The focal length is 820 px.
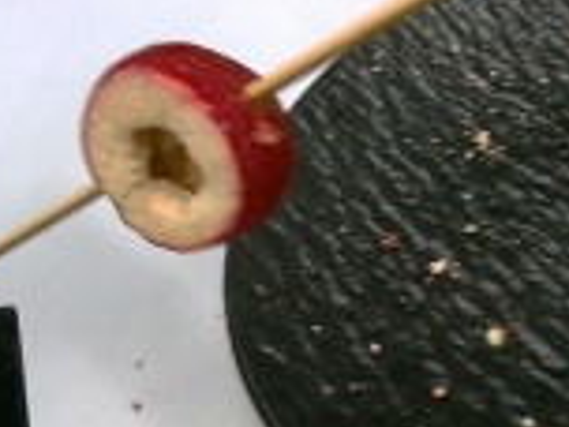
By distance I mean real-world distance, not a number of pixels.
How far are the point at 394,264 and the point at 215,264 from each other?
6.6cm

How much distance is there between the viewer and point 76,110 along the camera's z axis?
0.35 metres

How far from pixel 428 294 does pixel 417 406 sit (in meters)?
0.03

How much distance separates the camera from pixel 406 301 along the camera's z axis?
0.20 metres

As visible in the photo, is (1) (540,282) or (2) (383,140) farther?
(2) (383,140)

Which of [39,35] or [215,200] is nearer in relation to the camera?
[215,200]

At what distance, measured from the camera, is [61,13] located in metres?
0.42

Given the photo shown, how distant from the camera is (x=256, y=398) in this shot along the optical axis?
0.588 ft

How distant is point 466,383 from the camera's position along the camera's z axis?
173mm

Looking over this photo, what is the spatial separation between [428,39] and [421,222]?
0.07 metres

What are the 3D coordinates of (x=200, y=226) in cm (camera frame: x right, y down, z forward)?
(-1.3, 0.2, 12.5)

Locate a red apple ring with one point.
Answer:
(189,147)

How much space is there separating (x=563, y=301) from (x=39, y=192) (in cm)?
20.7

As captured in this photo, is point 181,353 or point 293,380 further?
point 181,353

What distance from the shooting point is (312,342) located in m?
0.19

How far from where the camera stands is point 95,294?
0.859ft

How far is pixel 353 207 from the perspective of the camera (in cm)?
22.3

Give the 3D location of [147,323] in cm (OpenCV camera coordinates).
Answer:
(-4.0, 3.3, 24.3)
